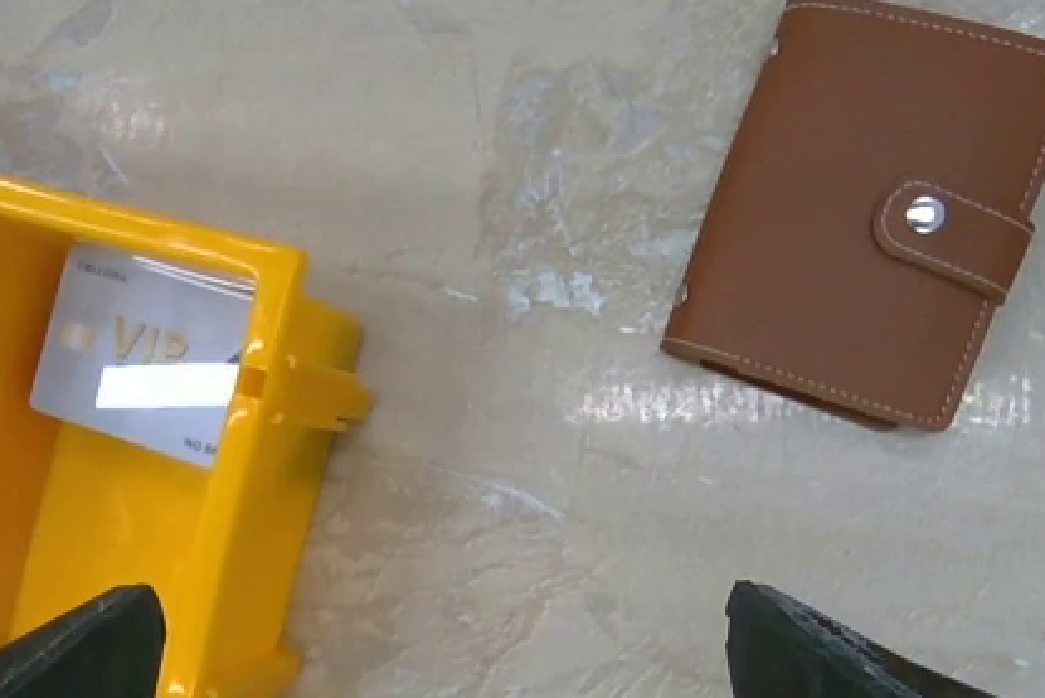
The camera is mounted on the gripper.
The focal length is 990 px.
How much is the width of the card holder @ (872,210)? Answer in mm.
about 81 millimetres

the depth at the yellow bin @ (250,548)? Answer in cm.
about 26.9 centimetres

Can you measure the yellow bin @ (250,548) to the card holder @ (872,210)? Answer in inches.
about 7.5 inches

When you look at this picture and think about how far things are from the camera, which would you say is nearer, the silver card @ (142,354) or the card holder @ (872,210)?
the card holder

